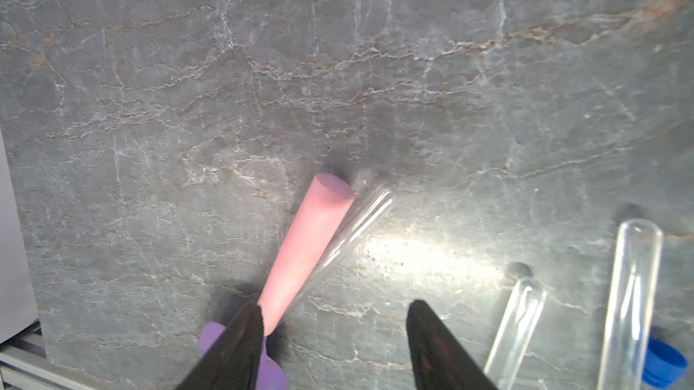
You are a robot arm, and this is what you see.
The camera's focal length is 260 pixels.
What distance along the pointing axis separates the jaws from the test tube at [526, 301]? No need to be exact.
Approximately 4 centimetres.
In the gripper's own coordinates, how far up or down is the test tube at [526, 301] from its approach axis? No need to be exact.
Down by 4 centimetres.
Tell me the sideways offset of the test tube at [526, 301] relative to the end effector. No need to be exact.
Right by 11 centimetres.
